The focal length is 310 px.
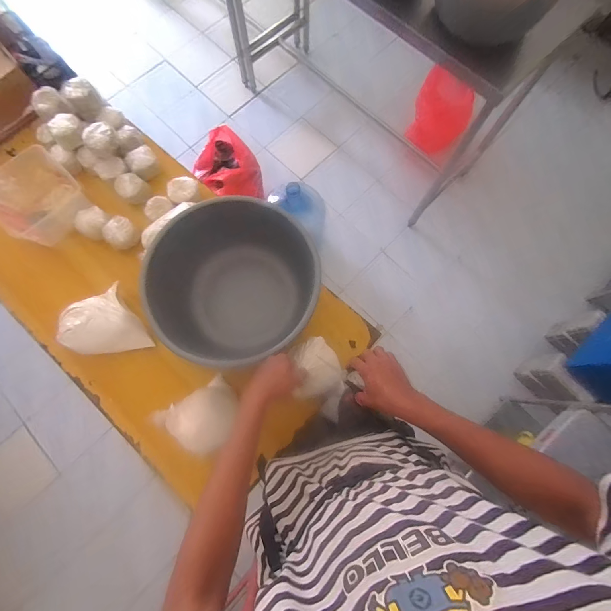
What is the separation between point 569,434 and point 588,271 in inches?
38.34

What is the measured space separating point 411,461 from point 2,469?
74.68 inches

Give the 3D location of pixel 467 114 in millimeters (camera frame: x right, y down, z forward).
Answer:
(742, -877, 1424)

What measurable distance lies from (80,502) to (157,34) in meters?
2.680

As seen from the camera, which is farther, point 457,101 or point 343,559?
point 457,101

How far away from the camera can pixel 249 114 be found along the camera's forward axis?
1875 millimetres

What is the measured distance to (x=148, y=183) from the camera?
870 millimetres

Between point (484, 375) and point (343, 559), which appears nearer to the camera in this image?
point (343, 559)

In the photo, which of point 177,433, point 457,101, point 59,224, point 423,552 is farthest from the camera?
point 457,101

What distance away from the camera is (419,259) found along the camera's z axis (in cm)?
163.5

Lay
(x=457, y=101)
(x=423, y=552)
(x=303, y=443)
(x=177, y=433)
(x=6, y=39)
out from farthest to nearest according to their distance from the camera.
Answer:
(x=457, y=101)
(x=6, y=39)
(x=303, y=443)
(x=177, y=433)
(x=423, y=552)

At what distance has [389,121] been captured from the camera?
2017 millimetres

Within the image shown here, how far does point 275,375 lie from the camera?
51.5cm

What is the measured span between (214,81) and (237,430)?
2.208m

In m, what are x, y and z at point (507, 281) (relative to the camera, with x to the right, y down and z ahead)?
(1.086, -0.130, 1.669)

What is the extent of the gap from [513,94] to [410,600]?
1.677 metres

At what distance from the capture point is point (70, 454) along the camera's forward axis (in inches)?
58.42

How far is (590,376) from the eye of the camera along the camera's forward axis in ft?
3.982

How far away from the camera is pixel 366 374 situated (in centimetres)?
55.3

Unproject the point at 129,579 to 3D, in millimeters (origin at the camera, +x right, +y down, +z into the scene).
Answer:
(-833, 1300, 1469)

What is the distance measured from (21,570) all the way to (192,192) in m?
1.813

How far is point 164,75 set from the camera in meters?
1.949

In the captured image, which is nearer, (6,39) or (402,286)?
(6,39)
